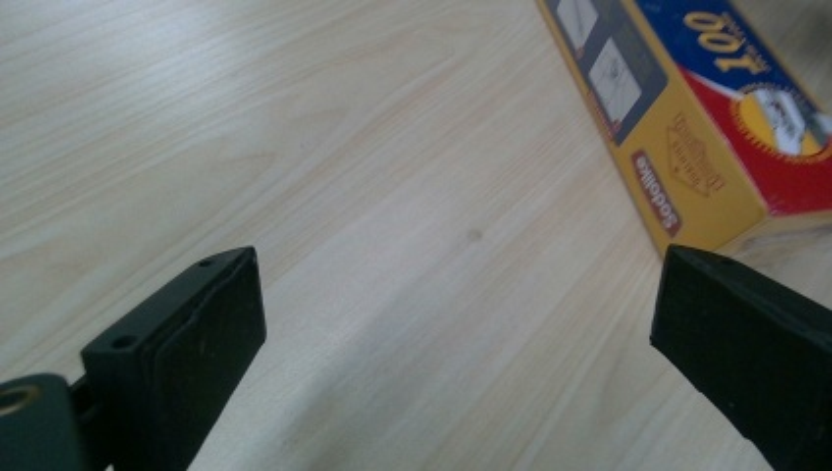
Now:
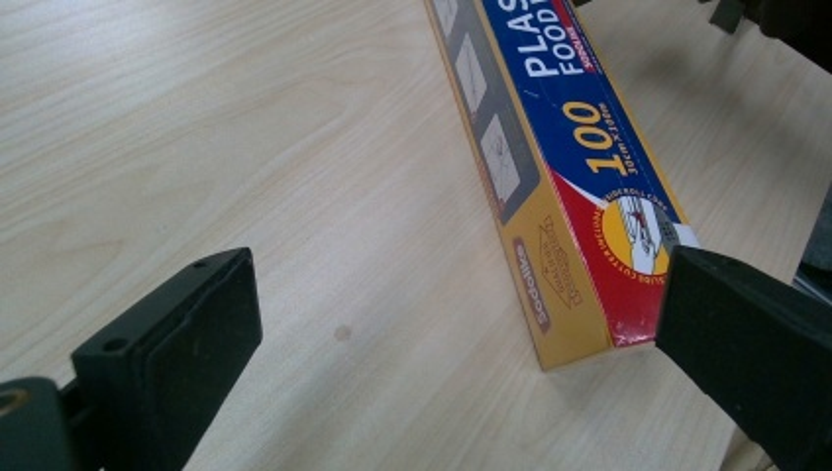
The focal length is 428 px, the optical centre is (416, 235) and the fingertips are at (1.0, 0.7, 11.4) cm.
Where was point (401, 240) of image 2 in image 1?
[520, 159]
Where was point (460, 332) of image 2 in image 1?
[585, 240]
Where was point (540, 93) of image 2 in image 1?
[661, 5]
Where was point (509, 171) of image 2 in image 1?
[626, 89]
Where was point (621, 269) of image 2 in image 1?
[765, 151]
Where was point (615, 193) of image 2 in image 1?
[750, 86]
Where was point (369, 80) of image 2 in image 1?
[474, 28]
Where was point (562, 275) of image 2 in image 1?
[697, 166]
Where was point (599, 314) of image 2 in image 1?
[749, 189]
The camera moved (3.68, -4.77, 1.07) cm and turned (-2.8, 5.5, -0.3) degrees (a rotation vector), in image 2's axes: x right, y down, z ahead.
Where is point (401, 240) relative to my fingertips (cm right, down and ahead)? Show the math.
Match in image 1: (520, 159)
Lens distortion: small
Corrected for the turn = (520, 159) rotated by (2.8, -5.5, 0.3) degrees = (479, 139)
Shift in y = 139 - 240 = -101 px
Pixels from centre = 139 - 235 = -96 px
Depth = (focal length × move down - pixels from centre × move ahead) / shift = (428 × (-4.77) - (-96) × 1.07) / (-101) = (-2041.56 - (-102.72)) / (-101) = -1938.84 / (-101) = 19.2 cm
Right of the camera = (x - centre x) × depth / focal length = (401 - 416) × 19.2 / 428 = -0.7 cm
Down from the camera = (y - centre y) × depth / focal length = (240 - 235) × 19.2 / 428 = 0.2 cm
Offset = (right, down, depth) - fingertips = (-0.7, 0.2, 19.2) - (1.0, 0.7, 11.4) = (-1.7, -0.5, 7.8) cm
If I closed now, would that point be between the fingertips? no
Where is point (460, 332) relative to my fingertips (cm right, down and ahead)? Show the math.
Match in image 1: (585, 240)
Lens distortion: small
Corrected for the turn = (585, 240) rotated by (2.8, -5.5, 0.3) degrees = (539, 220)
Shift in y = 220 - 332 = -112 px
Pixels from centre = 220 - 235 = -15 px
Depth = (focal length × move down - pixels from centre × move ahead) / shift = (428 × (-4.77) - (-15) × 1.07) / (-112) = (-2041.56 - (-16.05)) / (-112) = -2025.51 / (-112) = 18.1 cm
Right of the camera = (x - centre x) × depth / focal length = (460 - 416) × 18.1 / 428 = 1.9 cm
Down from the camera = (y - centre y) × depth / focal length = (332 - 235) × 18.1 / 428 = 4.1 cm
Offset = (right, down, depth) - fingertips = (1.9, 4.1, 18.1) - (1.0, 0.7, 11.4) = (0.9, 3.4, 6.7) cm
If I closed now, would that point be between the fingertips? no
